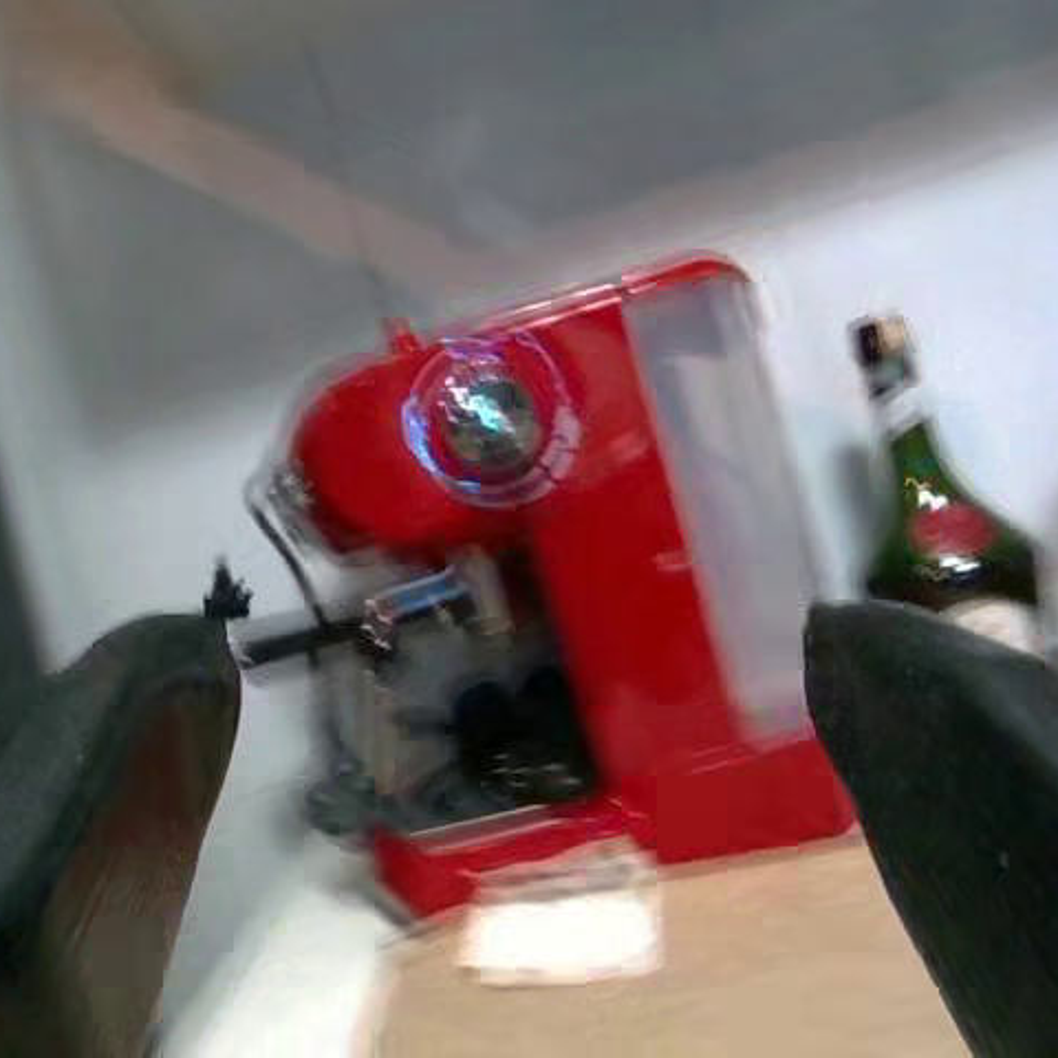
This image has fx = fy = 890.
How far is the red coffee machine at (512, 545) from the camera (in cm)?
43.1
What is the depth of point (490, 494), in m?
0.429
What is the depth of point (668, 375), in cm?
42.4
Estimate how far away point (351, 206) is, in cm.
70.2
